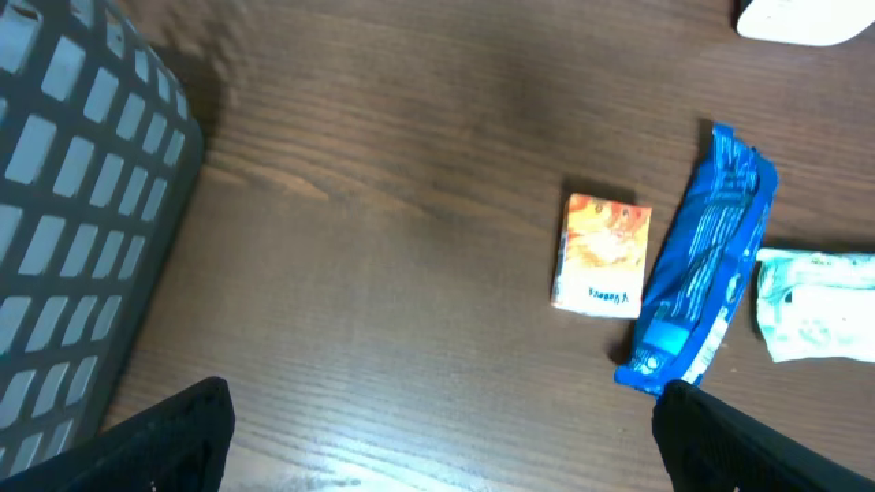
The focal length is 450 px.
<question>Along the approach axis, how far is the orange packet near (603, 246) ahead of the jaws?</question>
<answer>About 0.187 m.</answer>
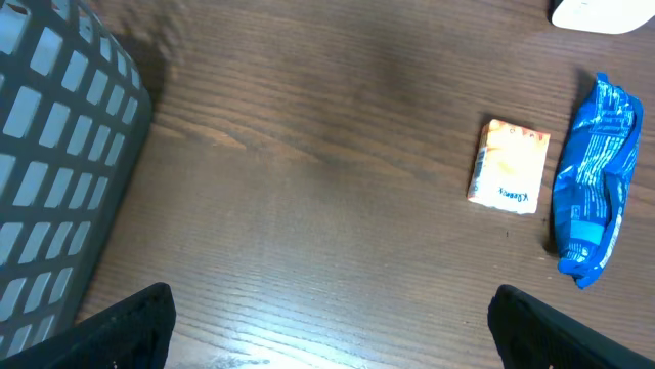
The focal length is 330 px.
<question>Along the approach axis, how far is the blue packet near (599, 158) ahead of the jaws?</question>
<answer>About 0.211 m.</answer>
